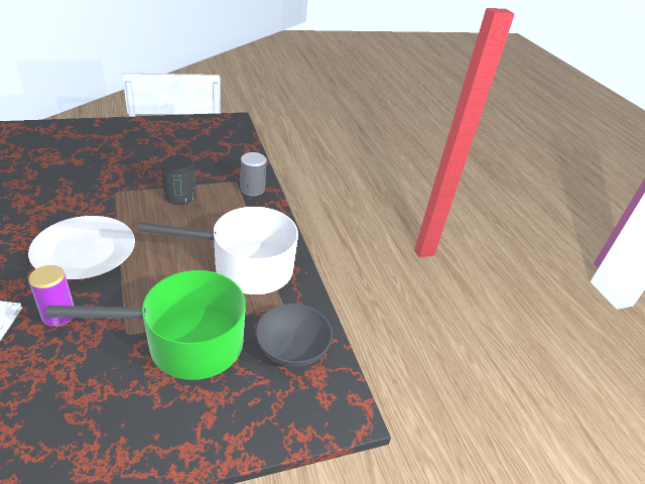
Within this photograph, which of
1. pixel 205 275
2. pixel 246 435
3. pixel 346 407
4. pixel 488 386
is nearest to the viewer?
pixel 246 435

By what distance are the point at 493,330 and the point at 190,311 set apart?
1769 millimetres

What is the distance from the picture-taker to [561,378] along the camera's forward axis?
7.625 feet

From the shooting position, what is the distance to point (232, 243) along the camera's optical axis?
1.344 meters

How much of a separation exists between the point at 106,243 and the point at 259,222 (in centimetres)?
38.7

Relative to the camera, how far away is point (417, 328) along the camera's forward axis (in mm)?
2460

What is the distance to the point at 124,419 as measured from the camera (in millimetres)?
952

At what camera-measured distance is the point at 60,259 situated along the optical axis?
1243mm

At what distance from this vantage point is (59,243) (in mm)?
1285

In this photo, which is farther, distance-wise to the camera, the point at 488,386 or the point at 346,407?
the point at 488,386

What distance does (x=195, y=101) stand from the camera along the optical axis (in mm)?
2412

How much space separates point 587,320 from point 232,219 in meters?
2.111

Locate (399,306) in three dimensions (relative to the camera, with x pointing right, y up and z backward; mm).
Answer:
(381, -316, -2559)

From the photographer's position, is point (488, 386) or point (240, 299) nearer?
point (240, 299)

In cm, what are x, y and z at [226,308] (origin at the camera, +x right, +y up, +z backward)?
(-21.5, -14.7, -115.6)

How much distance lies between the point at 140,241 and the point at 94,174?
35.0 cm

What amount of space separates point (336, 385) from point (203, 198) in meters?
0.717

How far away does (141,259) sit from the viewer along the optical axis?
128.0cm

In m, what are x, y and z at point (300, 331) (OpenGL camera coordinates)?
(-0.048, -0.199, -1.154)

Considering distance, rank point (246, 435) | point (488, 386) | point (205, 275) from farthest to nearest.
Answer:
1. point (488, 386)
2. point (205, 275)
3. point (246, 435)

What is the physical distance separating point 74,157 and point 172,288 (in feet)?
2.444

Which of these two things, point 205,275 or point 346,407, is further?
point 205,275

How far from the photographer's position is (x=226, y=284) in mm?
1113
